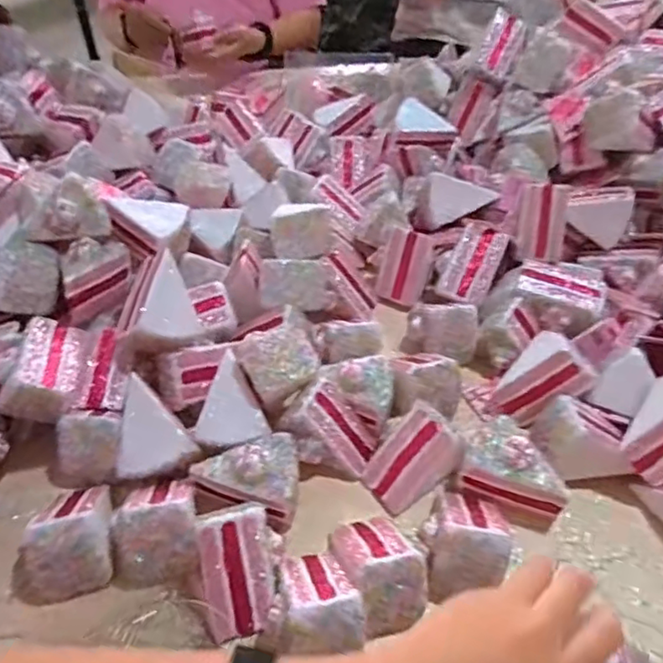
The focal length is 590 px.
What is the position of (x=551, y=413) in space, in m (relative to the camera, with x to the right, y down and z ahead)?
(0.196, 0.073, 0.527)

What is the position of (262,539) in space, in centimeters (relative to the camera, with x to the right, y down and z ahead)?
(-5.1, 15.5, 44.0)

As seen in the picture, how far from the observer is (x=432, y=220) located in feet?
2.35

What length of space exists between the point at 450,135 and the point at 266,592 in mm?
647

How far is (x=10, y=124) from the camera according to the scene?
0.71 metres

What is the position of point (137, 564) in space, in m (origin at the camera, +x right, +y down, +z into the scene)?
(-0.147, 0.176, 0.447)

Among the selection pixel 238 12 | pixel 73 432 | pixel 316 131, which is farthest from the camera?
pixel 238 12

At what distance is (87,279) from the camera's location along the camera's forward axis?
0.56m

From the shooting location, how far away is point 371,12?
2616 mm

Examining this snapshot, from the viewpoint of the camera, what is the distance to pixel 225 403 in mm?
514

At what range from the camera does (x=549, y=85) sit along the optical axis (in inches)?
29.99

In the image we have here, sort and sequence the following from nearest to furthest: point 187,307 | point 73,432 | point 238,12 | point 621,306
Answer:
1. point 73,432
2. point 187,307
3. point 621,306
4. point 238,12

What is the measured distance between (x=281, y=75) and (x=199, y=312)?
2.240 feet

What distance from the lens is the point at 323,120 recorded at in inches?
36.08

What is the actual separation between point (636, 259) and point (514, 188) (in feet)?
0.52

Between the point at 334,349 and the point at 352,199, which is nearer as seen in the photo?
the point at 334,349

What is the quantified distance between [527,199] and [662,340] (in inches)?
8.09

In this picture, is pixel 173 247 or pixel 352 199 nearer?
pixel 173 247

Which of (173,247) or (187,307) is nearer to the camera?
(187,307)

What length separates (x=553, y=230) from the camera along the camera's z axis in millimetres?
664

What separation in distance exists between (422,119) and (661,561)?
600mm

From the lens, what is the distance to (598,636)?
300mm

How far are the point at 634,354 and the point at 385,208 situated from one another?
31.3 centimetres
